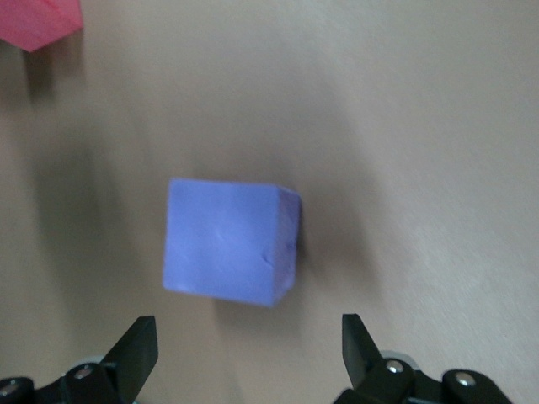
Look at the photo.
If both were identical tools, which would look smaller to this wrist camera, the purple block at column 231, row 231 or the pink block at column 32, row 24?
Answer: the pink block
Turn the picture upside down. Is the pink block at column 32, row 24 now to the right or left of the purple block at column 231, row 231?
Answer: right
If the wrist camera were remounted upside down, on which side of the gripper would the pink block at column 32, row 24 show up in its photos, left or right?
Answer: right
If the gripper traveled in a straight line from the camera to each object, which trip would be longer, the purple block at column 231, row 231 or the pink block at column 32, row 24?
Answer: the pink block
